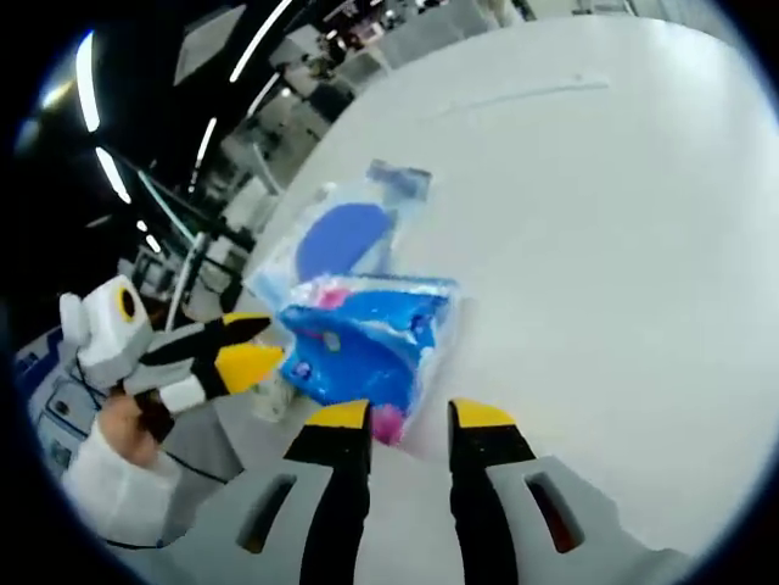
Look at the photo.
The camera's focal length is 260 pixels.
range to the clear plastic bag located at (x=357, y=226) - 25.5 centimeters
